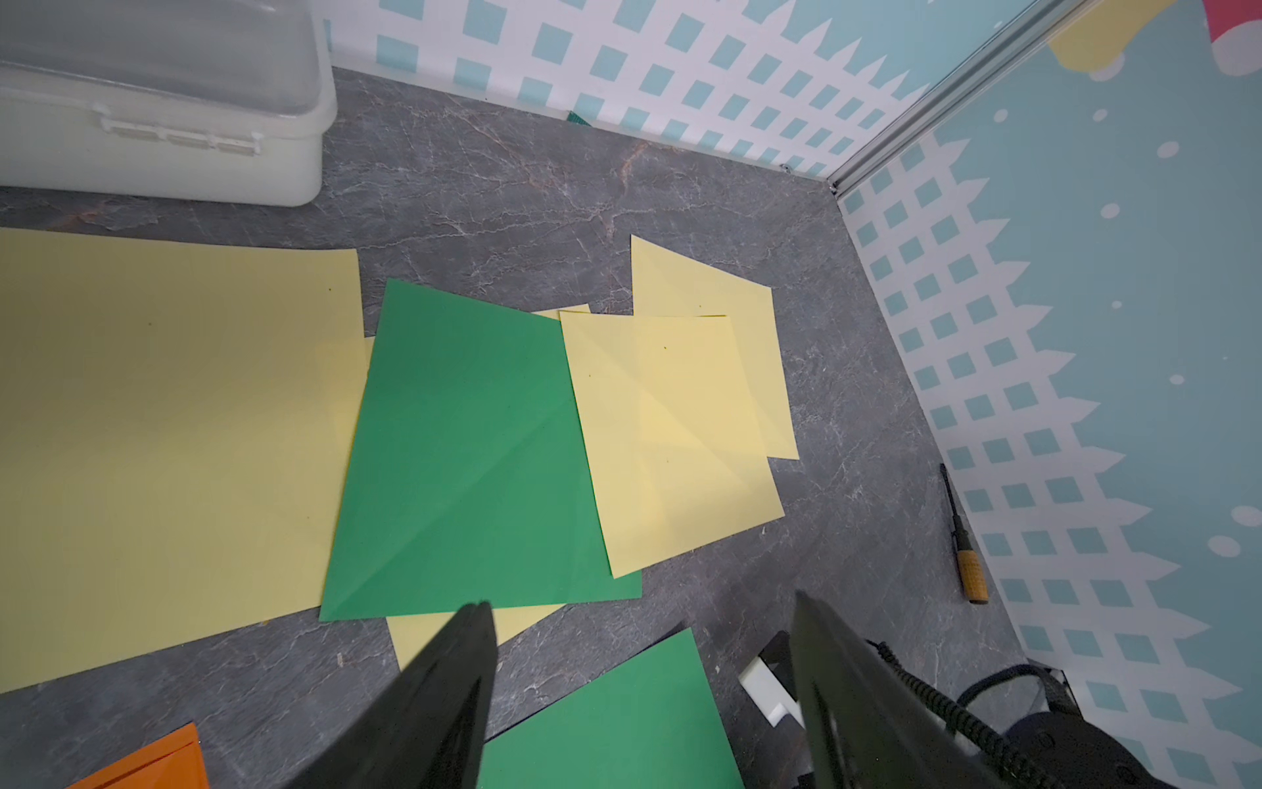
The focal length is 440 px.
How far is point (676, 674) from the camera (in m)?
0.307
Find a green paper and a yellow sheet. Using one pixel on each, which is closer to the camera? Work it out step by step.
Green paper: pixel (467, 519), depth: about 26.9 cm
Yellow sheet: pixel (181, 390), depth: about 21.9 cm
Comparison: 21.9 < 26.9
Closer to the camera: yellow sheet
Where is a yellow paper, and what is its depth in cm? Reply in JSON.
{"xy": [681, 480], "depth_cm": 36.2}
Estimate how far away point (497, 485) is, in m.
0.284
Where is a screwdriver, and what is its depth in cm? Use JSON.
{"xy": [966, 557], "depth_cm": 53.0}
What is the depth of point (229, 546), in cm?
21.1
